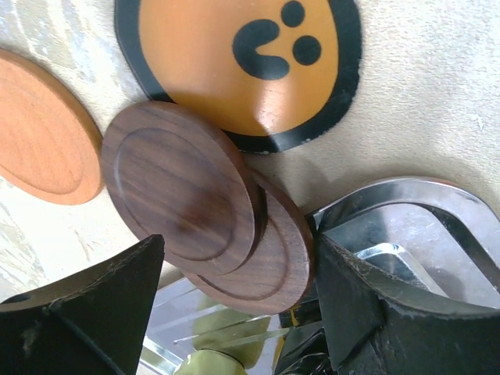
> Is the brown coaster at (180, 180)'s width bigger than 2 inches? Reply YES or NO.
YES.
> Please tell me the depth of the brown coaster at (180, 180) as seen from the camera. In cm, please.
13.3 centimetres.
